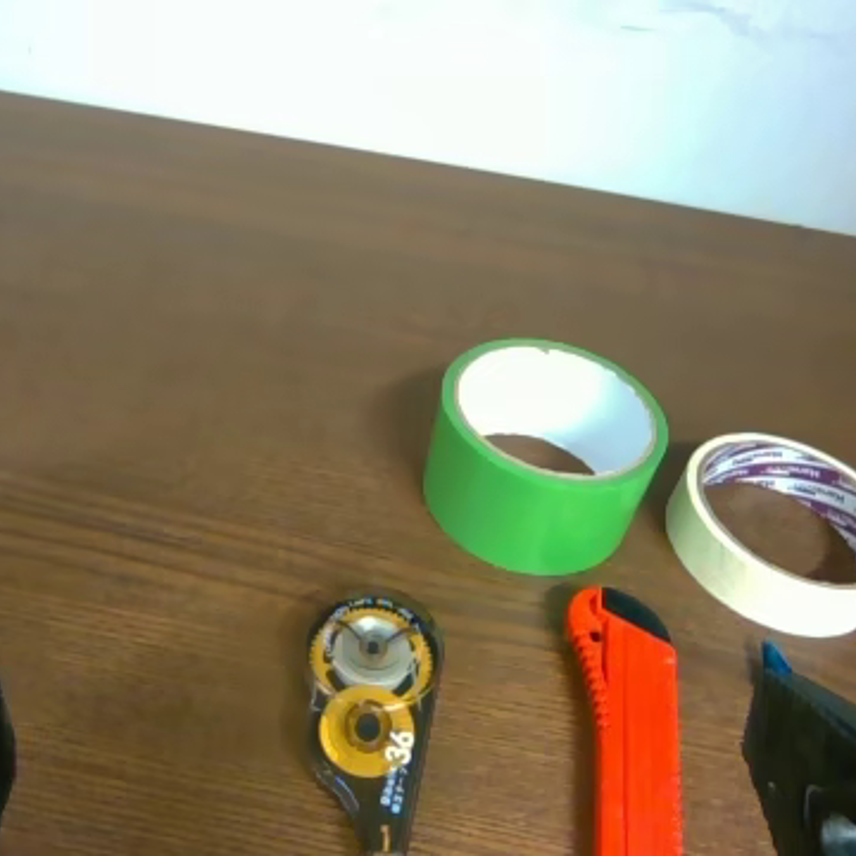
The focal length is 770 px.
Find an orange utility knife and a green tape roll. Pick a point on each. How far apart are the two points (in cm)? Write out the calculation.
Orange utility knife: at (617, 631), depth ≈ 26.7 cm
Green tape roll: at (538, 519), depth ≈ 28.1 cm
Gap across the image ≈ 4.4 cm
Depth gap = 28.1 − 26.7 = 1.4 cm
Distance = √(gap across the image² + depth gap²) = √(4.4² + 1.4²) = 4.6 cm
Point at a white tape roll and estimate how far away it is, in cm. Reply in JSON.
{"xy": [807, 607], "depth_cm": 28.4}
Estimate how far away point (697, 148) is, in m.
0.567
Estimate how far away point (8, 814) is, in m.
0.213
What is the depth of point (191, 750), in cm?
23.3
